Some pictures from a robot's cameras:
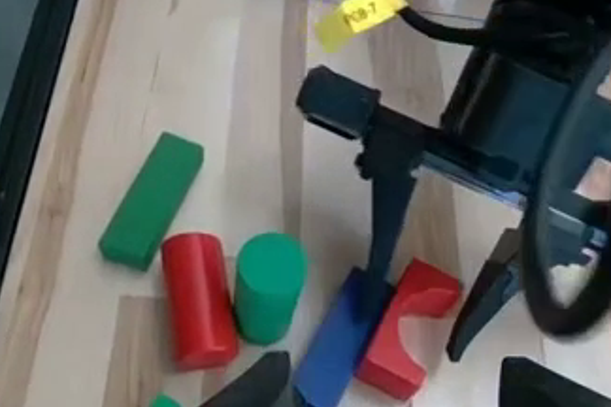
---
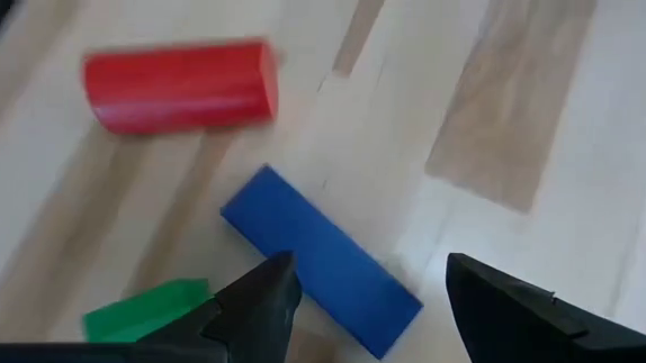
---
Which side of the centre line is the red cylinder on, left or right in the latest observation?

Left

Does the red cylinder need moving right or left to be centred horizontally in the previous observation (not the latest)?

Right

